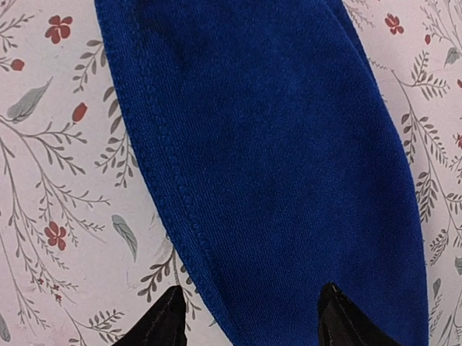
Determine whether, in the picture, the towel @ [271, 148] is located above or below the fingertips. The towel @ [271, 148] appears above the fingertips in the picture.
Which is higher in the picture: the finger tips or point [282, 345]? In the picture, the finger tips appear higher than point [282, 345].
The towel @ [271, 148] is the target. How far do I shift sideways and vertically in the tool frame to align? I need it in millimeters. Go 9 mm right and 40 mm up.
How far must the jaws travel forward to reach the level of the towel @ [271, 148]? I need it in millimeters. 53 mm more.
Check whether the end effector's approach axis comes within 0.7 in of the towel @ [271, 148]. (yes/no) No
